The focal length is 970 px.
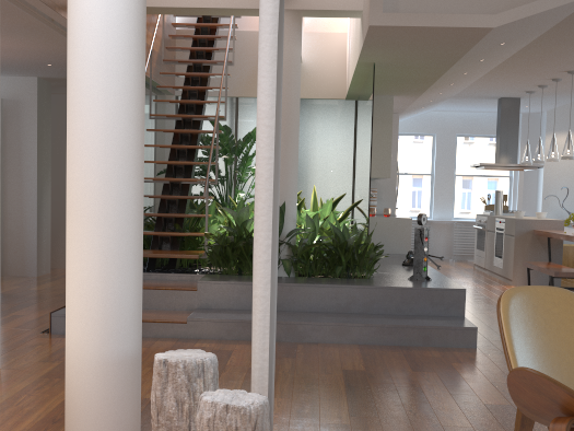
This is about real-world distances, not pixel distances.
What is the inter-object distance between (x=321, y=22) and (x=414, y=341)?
21.3 ft

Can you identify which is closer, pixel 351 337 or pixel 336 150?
pixel 351 337

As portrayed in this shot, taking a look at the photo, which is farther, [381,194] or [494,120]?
[494,120]

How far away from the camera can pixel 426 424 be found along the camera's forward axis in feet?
14.9

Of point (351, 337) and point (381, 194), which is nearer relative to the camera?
point (351, 337)

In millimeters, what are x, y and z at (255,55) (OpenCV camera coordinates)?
(-403, -2011, 12418)

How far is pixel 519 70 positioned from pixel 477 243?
4059mm

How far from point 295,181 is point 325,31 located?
15.2ft

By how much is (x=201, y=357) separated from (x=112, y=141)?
0.96m

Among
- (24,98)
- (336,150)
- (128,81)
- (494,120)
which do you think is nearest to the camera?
(128,81)

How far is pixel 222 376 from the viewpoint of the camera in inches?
219

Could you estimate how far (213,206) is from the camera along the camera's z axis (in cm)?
947

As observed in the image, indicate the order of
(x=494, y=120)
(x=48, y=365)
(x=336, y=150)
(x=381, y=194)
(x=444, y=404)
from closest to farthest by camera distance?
(x=444, y=404) → (x=48, y=365) → (x=336, y=150) → (x=381, y=194) → (x=494, y=120)

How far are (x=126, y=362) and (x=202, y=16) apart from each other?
820cm

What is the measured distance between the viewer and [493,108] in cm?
1605

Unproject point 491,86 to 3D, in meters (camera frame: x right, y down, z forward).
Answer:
(2.68, -1.67, 12.93)

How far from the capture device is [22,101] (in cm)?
1146

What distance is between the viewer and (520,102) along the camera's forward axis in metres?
14.9

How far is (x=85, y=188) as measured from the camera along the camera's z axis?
13.1 feet

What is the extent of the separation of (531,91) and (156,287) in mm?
7498

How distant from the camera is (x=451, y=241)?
55.5 ft

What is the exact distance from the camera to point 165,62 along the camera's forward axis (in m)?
11.0

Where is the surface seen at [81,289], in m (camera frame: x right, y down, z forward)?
(-0.86, 0.31, 4.01)
